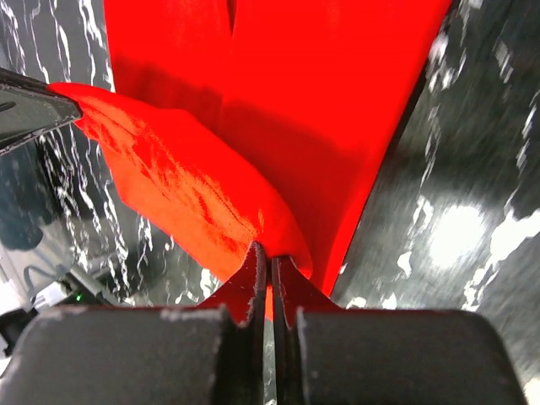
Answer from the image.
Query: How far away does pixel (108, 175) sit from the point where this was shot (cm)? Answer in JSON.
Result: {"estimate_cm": 35.3}
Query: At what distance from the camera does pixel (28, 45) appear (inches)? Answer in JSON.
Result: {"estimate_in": 13.5}
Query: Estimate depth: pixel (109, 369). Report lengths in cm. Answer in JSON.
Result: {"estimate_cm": 3.1}
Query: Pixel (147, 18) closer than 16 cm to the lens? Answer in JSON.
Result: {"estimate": false}
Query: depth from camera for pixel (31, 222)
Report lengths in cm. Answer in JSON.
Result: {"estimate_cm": 46.9}
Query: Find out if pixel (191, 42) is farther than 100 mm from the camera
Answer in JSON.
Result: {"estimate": true}
